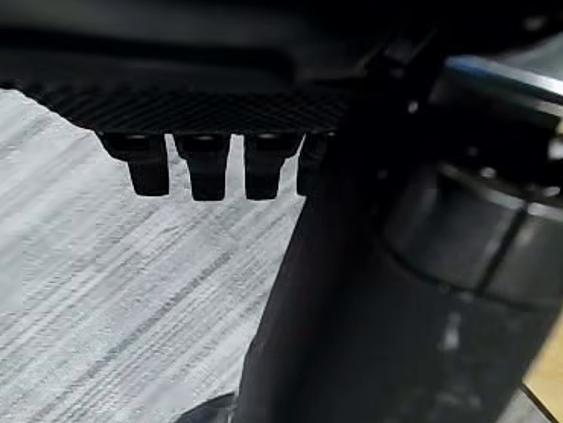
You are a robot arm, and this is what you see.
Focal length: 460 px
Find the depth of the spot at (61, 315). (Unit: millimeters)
568 mm
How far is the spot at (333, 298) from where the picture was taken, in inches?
2.4 in
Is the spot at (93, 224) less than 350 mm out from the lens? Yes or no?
No
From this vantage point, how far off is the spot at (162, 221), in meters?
0.630 m
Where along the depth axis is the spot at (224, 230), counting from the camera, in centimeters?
64.3 cm
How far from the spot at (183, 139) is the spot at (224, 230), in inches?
20.6 in
